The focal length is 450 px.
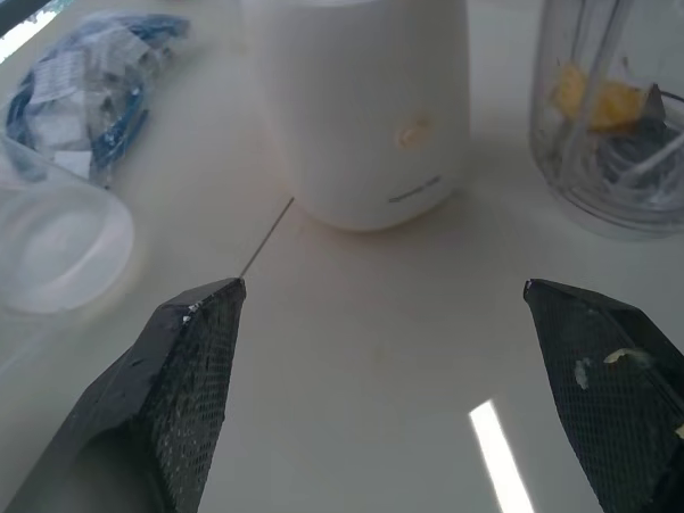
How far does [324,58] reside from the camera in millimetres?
201

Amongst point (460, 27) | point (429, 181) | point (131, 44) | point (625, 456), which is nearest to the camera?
point (625, 456)

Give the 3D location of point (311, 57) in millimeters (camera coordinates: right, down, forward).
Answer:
(-14, -90, 202)

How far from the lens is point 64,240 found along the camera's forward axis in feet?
1.002

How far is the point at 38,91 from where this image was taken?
37.3 centimetres

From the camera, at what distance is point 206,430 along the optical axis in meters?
0.073

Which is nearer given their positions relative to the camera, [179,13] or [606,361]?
[606,361]

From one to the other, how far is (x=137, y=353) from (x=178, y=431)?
0.013 m

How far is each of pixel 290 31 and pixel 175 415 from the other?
18.2 cm

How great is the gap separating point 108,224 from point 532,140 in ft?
1.016

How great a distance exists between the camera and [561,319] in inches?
3.28

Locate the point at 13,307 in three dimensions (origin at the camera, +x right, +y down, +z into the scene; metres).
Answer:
(-0.222, 0.035, 0.300)

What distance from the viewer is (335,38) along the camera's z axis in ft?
0.639

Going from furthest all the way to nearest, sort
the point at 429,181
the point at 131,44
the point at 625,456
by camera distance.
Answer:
the point at 131,44, the point at 429,181, the point at 625,456

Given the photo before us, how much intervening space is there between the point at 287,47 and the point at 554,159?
21.1cm

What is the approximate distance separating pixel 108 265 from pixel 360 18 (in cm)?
23.1

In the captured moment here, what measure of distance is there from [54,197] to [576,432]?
344 millimetres

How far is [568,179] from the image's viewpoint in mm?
308

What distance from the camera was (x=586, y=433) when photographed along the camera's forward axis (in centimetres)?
7.5

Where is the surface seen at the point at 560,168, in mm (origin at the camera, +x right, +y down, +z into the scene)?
(153, -62, 313)

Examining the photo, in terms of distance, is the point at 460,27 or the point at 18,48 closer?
the point at 460,27

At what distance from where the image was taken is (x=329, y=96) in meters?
0.215

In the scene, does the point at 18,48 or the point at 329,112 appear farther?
the point at 18,48
